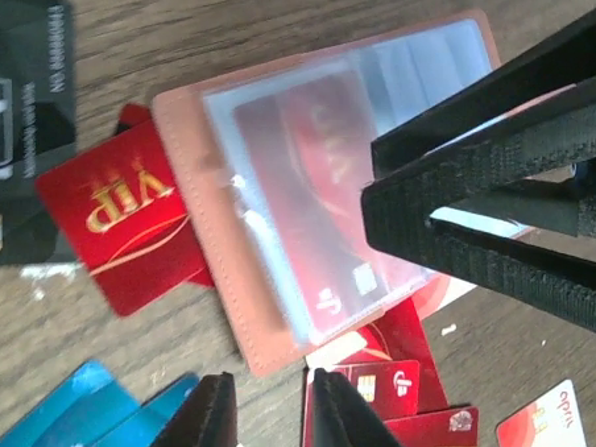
If you measured straight from the spot at pixel (344, 147) to the spot at pixel (223, 85) with a ruler, what would you get? No need to be exact. Don't use digits. Answer: five centimetres
Estimate the distance from the camera to the spot at pixel (360, 278). No need to be exact. Don't use digits. Answer: twenty centimetres
Could you estimate how far the spot at pixel (352, 178) is from the camera? No need to be exact. Don't use digits. Answer: nineteen centimetres
how much deeper in the frame is the spot at pixel (508, 416) than the spot at pixel (335, 115)
No need to be exact. Don't use digits. Answer: six centimetres
Give me the range from the camera to the spot at pixel (384, 390). No need to be exact. Don't use digits. Answer: twenty-two centimetres
In this picture, how far from the camera is the spot at pixel (344, 147)? No need to be exact. Don't use digits. Answer: nineteen centimetres
Length of the straight line joining the spot at pixel (335, 115) and the spot at pixel (384, 390)? No need to be exact. Don't use digits. Answer: eleven centimetres
What distance is there between the spot at pixel (508, 416) and the spot at pixel (360, 278)? No need to be exact. Don't use digits. Answer: twelve centimetres
